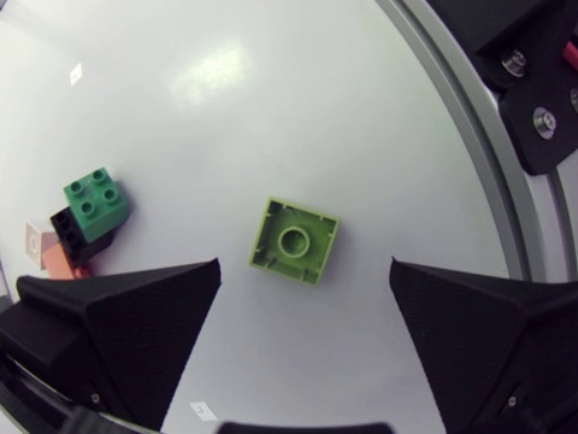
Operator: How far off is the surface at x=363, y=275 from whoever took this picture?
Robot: The surface at x=363, y=275 sits about 13.3 cm away.
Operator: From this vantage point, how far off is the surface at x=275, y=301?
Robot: Close to 14.0 cm.
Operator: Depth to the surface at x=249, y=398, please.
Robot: Approximately 14.6 cm.
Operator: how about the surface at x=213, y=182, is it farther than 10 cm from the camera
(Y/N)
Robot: Y
